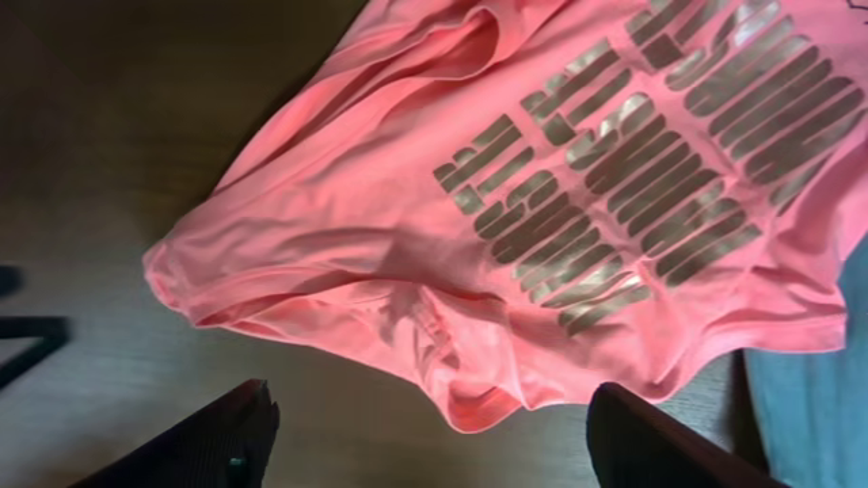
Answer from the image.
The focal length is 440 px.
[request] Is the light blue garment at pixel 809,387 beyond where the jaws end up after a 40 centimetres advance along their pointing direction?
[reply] No.
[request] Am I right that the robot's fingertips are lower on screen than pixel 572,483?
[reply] No.
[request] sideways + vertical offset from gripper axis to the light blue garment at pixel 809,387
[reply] Shift 239 millimetres right and 127 millimetres down.
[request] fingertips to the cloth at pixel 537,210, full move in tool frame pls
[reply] Move the gripper 73 millimetres right, 35 millimetres down and 213 millimetres forward.
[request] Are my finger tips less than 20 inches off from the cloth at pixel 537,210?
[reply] Yes.
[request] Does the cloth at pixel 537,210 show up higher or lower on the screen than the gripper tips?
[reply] In the image, the cloth at pixel 537,210 appears higher than the gripper tips.
